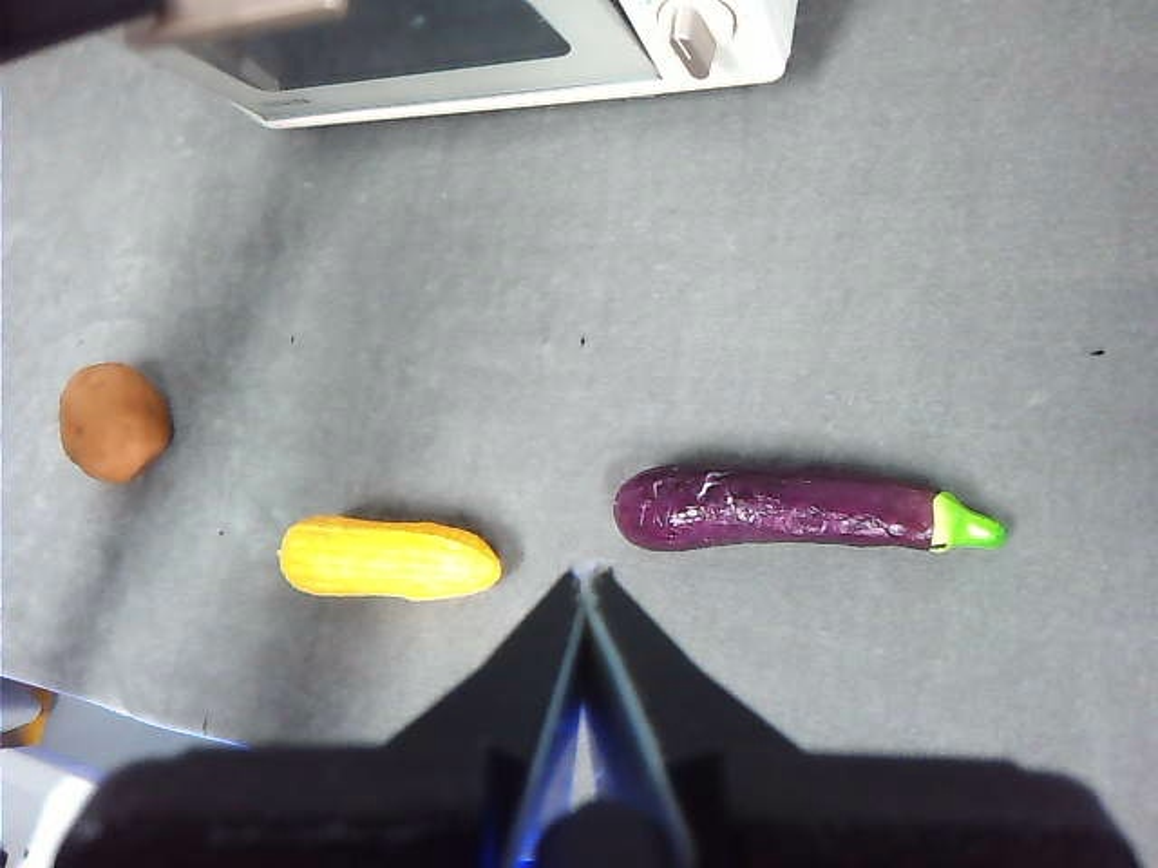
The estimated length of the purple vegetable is 16 centimeters.
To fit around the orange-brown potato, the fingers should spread 8 centimeters.
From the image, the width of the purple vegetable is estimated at 3 centimeters.
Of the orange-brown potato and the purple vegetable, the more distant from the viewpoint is the orange-brown potato.
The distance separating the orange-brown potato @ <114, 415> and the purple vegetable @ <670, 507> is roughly 38 centimeters.
